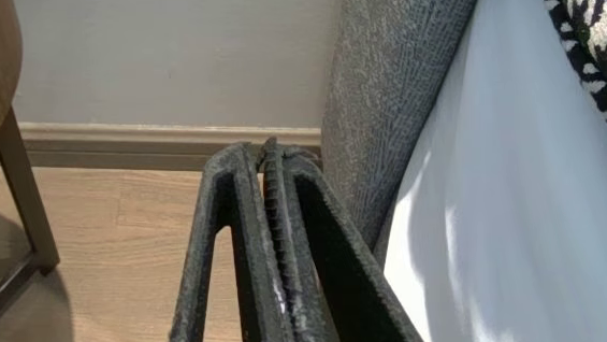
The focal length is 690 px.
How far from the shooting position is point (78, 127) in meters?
0.942

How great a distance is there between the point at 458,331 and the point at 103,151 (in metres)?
0.721

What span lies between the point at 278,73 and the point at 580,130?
60.3 cm

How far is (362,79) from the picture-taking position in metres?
0.559

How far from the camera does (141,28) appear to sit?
78.7 cm

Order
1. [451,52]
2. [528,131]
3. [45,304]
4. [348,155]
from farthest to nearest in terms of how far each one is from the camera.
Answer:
[45,304], [348,155], [451,52], [528,131]

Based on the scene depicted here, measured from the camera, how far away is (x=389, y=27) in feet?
1.525

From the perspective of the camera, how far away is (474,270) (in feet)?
1.185

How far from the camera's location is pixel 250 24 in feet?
2.573

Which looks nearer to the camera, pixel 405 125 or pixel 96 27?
pixel 405 125

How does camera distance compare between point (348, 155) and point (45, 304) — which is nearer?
point (348, 155)

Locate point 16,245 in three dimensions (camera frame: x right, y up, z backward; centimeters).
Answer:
(-39.5, -10.4, -90.6)

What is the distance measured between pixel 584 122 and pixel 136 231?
0.786 m

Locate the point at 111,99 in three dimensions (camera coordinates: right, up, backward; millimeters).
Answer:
(-253, 95, -889)

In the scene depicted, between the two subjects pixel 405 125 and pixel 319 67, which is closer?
pixel 405 125

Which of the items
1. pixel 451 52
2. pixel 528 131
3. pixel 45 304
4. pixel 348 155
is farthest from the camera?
pixel 45 304

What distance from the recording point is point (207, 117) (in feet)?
3.015

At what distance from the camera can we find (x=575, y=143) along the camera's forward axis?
271mm

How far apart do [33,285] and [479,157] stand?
71.1 centimetres

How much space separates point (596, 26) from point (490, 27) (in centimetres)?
16.5

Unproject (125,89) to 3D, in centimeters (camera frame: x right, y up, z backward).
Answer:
(-23.0, 10.5, -87.3)

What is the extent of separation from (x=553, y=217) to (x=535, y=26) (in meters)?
0.077

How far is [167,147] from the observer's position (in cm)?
98.8
